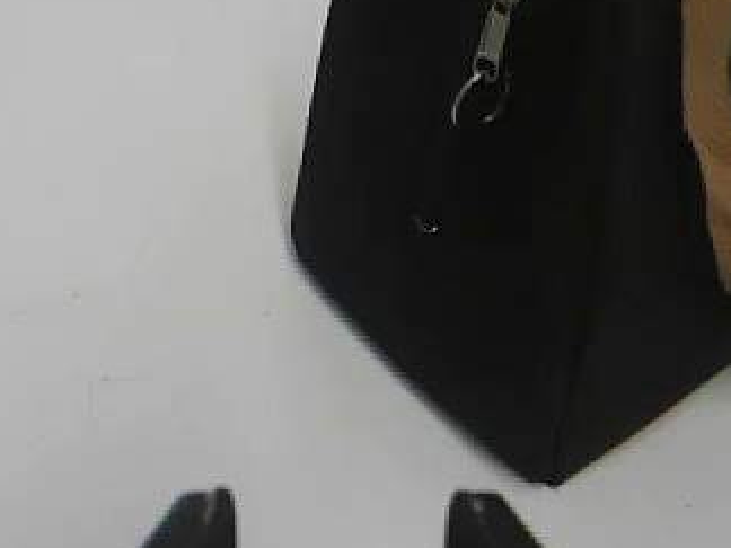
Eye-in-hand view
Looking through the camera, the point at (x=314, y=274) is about forty-five centimetres away.
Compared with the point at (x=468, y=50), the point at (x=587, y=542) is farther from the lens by seven centimetres.
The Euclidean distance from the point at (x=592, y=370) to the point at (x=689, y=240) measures five centimetres.
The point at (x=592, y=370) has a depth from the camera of thirty-six centimetres.
